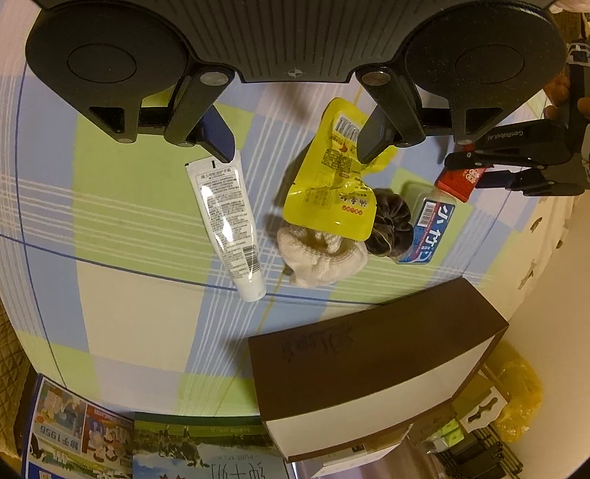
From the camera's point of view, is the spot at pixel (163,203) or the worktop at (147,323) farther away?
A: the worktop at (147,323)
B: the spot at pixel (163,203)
A
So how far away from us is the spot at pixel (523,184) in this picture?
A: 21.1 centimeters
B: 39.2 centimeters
A
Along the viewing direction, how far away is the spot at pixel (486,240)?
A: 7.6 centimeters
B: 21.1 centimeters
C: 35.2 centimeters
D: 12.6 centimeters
C
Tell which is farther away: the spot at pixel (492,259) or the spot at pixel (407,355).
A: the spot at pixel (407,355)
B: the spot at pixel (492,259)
B
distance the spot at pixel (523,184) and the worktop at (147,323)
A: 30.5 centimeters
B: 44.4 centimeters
B
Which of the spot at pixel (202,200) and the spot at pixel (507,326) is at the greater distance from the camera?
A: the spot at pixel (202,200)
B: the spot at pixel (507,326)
B
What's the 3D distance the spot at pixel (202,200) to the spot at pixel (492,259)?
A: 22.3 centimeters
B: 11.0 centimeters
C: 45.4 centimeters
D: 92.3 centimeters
C
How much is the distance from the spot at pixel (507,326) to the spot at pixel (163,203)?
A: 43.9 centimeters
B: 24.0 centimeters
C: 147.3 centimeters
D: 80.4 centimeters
A
